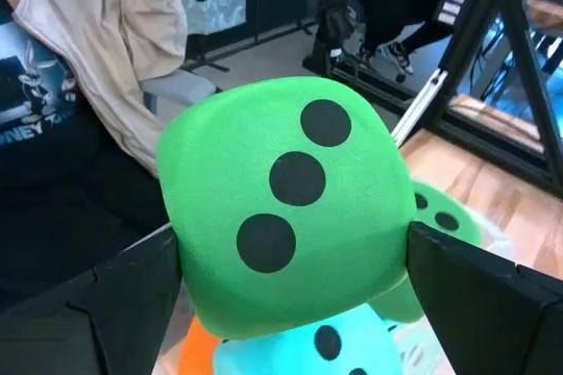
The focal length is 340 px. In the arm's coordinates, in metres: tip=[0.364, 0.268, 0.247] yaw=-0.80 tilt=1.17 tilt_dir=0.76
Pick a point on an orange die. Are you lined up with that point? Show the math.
Orange die: pixel (198, 349)
Going straight down, the gripper lands at: (302, 243)
Offset right in the picture ~ -0.057 m
Offset up in the picture ~ 0.032 m (measured parallel to the ground, though from here the point appears below the landing spot)
Picture right, in the arm's axes = (cos(yaw), sin(yaw)) = (cos(-0.80), sin(-0.80)) = (0.697, -0.717)
Picture up, in the arm's axes = (-sin(yaw), cos(yaw)) = (0.717, 0.697)
Move = offset right * picture right + offset up * picture up = -0.057 * (0.697, -0.717) + 0.032 * (0.717, 0.697) = (-0.017, 0.063) m
New position = tip + move = (0.364, 0.268) + (-0.017, 0.063) = (0.347, 0.331) m
Length of the move = sqrt((-0.017)**2 + 0.063**2) = 0.065 m
Lined up (within 0.02 m)? 0.065 >= 0.02, so no
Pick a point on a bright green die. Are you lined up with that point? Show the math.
Bright green die: pixel (287, 203)
Going straight down, the gripper lands at: (302, 243)
Offset right in the picture ~ -0.006 m
Offset up in the picture ~ 0.003 m
Picture right, in the arm's axes = (cos(yaw), sin(yaw)) = (cos(-0.80), sin(-0.80)) = (0.697, -0.717)
Picture up, in the arm's axes = (-sin(yaw), cos(yaw)) = (0.717, 0.697)
Move = offset right * picture right + offset up * picture up = -0.006 * (0.697, -0.717) + 0.003 * (0.717, 0.697) = (-0.002, 0.006) m
New position = tip + move = (0.364, 0.268) + (-0.002, 0.006) = (0.362, 0.274) m
Length of the move = sqrt((-0.002)**2 + 0.006**2) = 0.006 m
Lined up (within 0.02 m)? 0.006 < 0.02, so yes
